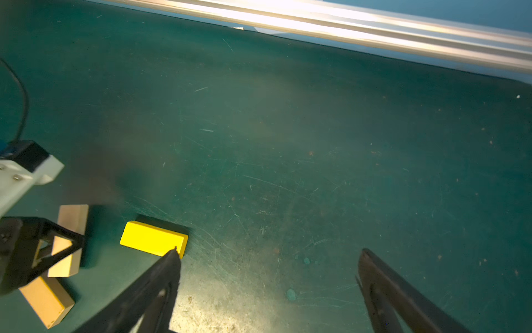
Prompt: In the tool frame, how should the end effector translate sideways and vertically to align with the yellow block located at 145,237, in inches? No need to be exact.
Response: 7 inches to the left; 5 inches down

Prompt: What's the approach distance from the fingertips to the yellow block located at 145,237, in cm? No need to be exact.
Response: 13 centimetres

